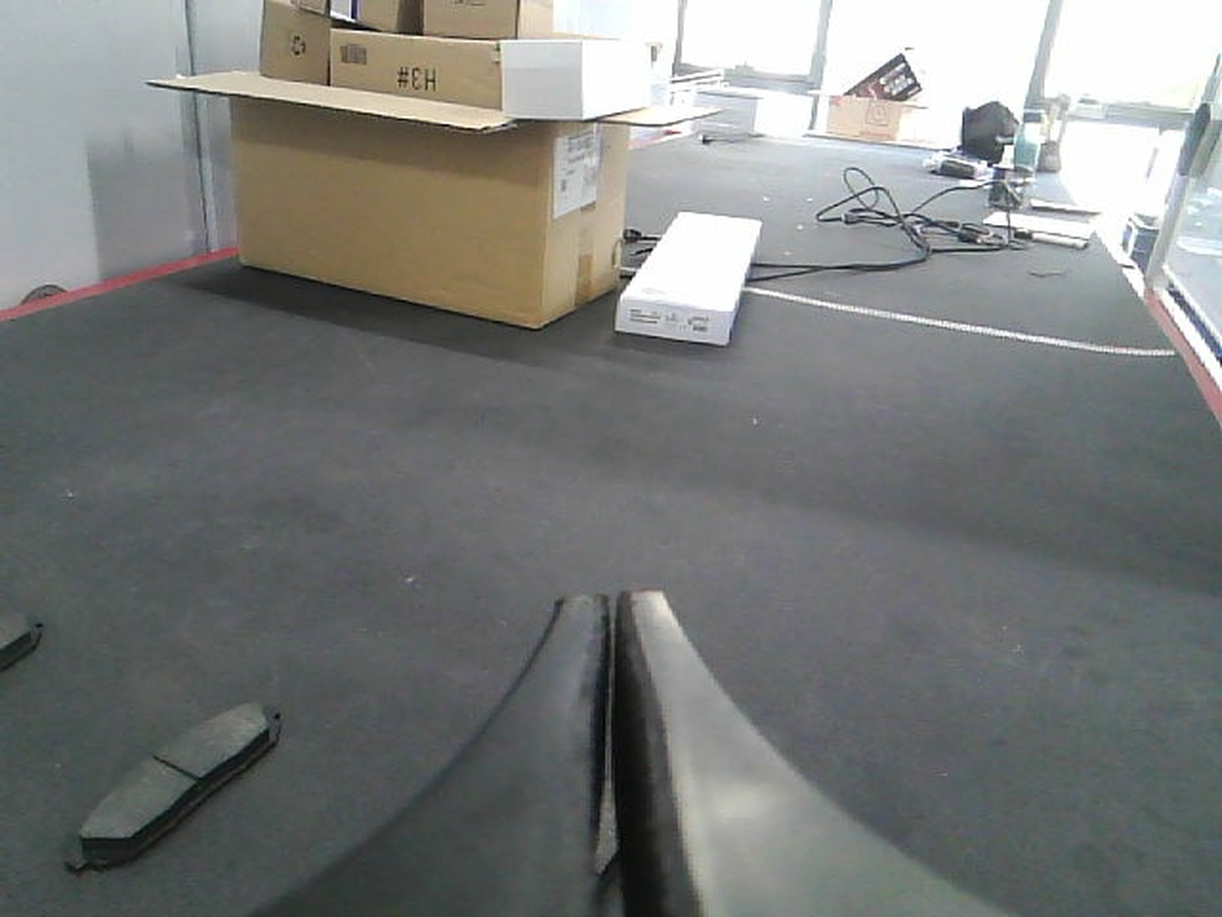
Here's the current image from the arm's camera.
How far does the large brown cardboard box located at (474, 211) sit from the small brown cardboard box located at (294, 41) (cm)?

Looks like 33.3 cm.

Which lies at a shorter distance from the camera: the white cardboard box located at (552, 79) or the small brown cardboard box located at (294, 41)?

the white cardboard box

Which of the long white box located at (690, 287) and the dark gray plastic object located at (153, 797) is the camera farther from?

The long white box is further.

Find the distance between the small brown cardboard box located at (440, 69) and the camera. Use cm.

The depth is 110.7 cm.

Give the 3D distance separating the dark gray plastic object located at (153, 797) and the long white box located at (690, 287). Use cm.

Looks like 88.7 cm.

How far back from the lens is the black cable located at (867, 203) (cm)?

Roughly 216.0 cm.

